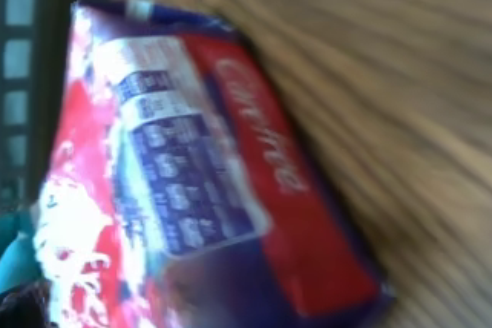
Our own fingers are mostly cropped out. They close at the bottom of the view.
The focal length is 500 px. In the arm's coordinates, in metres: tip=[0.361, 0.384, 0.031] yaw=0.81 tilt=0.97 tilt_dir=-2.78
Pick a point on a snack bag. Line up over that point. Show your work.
Snack bag: pixel (219, 287)
Going straight down, the gripper lands at: (427, 267)
Offset right in the picture ≈ -0.020 m
Offset up in the picture ≈ -0.001 m
Picture right, in the arm's axes = (cos(yaw), sin(yaw)) = (cos(0.81), sin(0.81)) = (0.689, 0.724)
Picture up, in the arm's axes = (-sin(yaw), cos(yaw)) = (-0.724, 0.689)
Move = offset right × picture right + offset up × picture up = -0.020 × (0.689, 0.724) + (-0.001) × (-0.724, 0.689) = (-0.013, -0.015) m
Target = tip + move = (0.361, 0.384) + (-0.013, -0.015) = (0.348, 0.369) m
Length of the move = √((-0.013)² + (-0.015)²) = 0.01985 m
Lined up before the move (within 0.02 m)? 0.01985 < 0.02, so yes
